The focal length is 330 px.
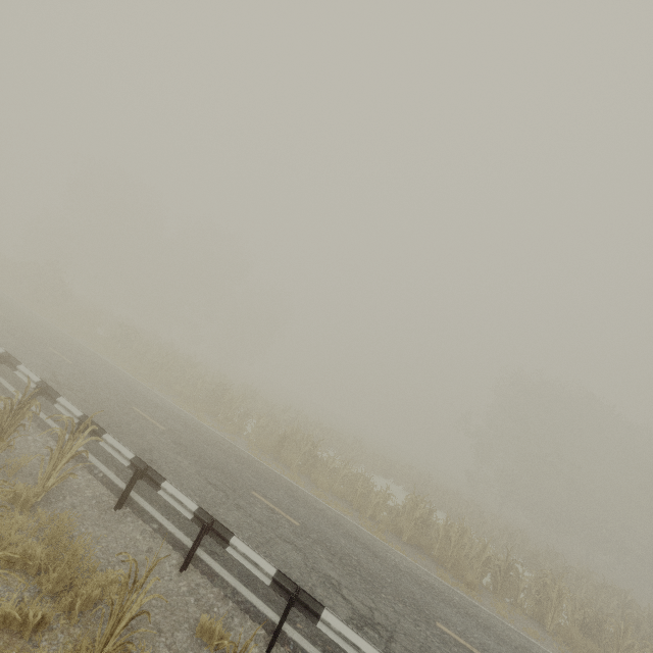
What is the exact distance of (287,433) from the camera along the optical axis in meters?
18.0

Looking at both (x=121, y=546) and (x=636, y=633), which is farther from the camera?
(x=636, y=633)

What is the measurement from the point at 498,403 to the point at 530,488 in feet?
33.9

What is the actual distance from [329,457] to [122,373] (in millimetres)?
11519

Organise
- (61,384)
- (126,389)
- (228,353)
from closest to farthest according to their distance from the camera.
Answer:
(61,384) < (126,389) < (228,353)

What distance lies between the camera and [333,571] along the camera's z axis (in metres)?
7.98

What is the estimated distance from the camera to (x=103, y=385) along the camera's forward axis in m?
13.2

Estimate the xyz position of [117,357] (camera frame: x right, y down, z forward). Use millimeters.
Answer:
(-13390, 1997, 20953)

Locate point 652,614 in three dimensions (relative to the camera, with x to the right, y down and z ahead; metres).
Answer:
(17.15, 15.16, 17.17)

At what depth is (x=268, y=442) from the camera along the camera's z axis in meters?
17.5

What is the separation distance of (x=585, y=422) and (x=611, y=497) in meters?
8.44

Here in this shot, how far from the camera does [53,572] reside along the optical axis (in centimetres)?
454

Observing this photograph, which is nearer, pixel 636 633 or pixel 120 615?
pixel 120 615

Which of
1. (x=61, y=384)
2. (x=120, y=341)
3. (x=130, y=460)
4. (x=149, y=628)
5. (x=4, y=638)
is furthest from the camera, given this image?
(x=120, y=341)

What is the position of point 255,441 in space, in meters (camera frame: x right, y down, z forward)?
(-3.71, 6.01, 17.09)

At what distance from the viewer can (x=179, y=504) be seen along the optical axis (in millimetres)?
6691

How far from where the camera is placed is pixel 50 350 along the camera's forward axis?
14195 millimetres

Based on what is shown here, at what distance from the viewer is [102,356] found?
1909 centimetres

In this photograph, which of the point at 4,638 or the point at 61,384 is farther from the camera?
the point at 61,384

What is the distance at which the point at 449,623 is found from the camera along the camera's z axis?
8281mm
